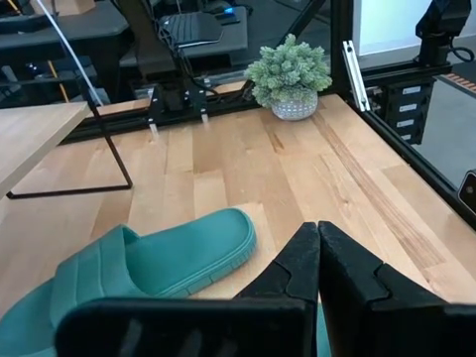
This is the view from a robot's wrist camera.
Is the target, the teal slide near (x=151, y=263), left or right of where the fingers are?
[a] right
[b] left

b

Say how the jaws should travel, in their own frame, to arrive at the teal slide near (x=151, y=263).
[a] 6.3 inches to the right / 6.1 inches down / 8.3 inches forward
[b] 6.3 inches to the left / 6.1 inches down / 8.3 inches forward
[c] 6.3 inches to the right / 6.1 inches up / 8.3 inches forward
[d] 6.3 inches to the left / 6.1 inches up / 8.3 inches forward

b

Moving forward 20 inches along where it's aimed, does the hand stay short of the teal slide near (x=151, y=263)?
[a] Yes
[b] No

b

